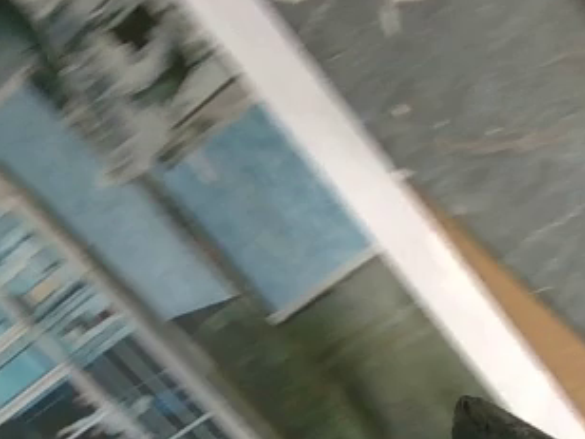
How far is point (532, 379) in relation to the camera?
0.224 metres

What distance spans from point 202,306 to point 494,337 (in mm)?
78

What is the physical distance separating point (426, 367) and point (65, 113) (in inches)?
4.50

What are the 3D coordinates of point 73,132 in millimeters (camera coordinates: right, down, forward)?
(-53, -21, 199)

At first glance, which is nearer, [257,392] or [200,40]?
[200,40]

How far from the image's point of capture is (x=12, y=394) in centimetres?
22.1

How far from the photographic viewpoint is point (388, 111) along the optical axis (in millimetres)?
203

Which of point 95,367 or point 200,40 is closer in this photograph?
point 200,40

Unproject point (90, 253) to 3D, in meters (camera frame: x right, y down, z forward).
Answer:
(-0.052, 0.009, 0.209)

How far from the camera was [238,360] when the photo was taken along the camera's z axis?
220mm

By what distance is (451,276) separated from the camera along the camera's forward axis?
214 mm

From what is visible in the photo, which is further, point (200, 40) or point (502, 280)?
point (502, 280)

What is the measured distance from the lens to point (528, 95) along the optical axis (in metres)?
0.203

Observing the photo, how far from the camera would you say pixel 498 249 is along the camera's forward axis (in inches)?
8.44

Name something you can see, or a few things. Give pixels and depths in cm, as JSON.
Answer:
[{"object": "brown backing board", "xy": [582, 388], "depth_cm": 22.6}]

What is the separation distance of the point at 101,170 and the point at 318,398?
0.085 m

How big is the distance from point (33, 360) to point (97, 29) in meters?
0.090

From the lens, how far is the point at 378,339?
219 mm
